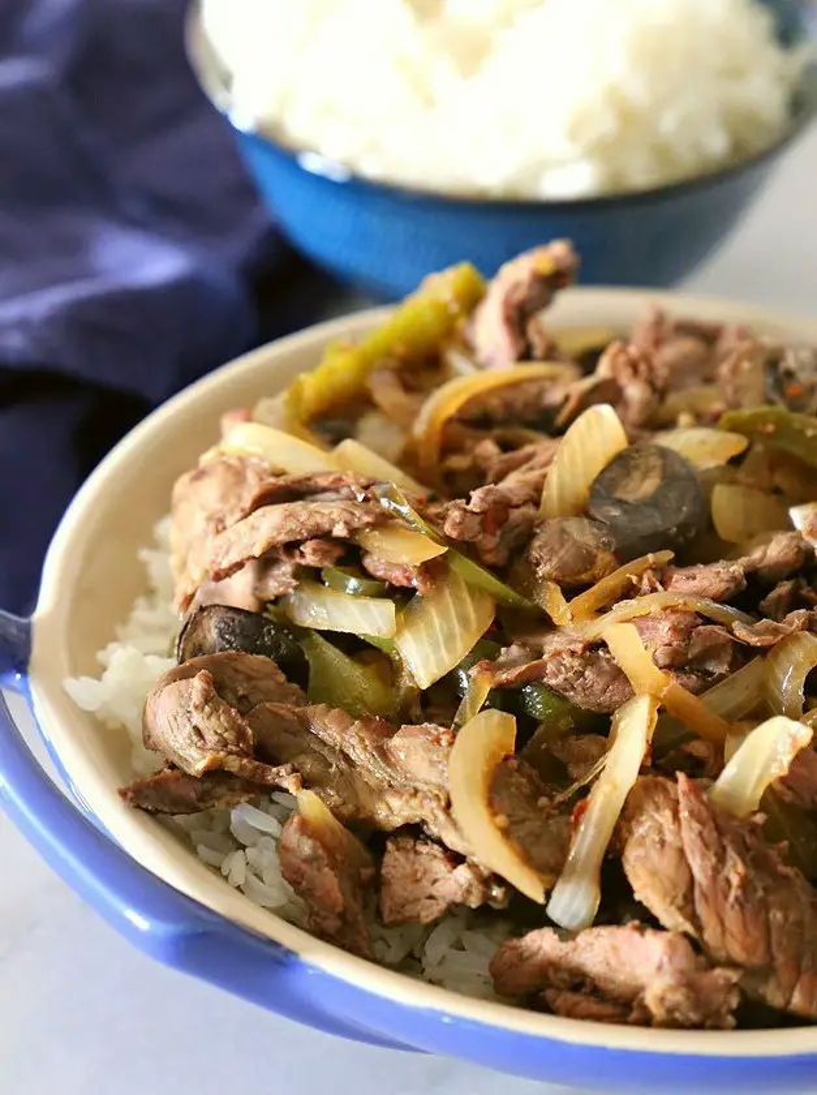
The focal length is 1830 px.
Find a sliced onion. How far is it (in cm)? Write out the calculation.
Position in the image: (602, 816)
Endpoints: (563, 926), (644, 696)
Apparent span = √((644 - 563)² + (926 - 696)²) = 244 px
Real span ≈ 5.1 cm
Distance from the camera = focal length × real span / apparent span = 1830 × 5.1 / 244 = 38.2 cm
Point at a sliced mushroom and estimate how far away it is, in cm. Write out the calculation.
Position in the image: (241, 638)
Endpoints: (185, 625), (304, 655)
Apparent span = √((304 - 185)² + (655 - 625)²) = 123 px
Real span ≈ 2.9 cm
Distance from the camera = focal length × real span / apparent span = 1830 × 2.9 / 123 = 43.1 cm
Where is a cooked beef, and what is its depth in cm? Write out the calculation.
Position in the image: (619, 977)
Endpoints: (494, 961), (736, 995)
Apparent span = √((736 - 494)² + (995 - 961)²) = 244 px
Real span ≈ 4.9 cm
Distance from the camera = focal length × real span / apparent span = 1830 × 4.9 / 244 = 36.8 cm
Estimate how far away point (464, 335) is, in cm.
52.0
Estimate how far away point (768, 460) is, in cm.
47.3
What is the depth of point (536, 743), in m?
0.41
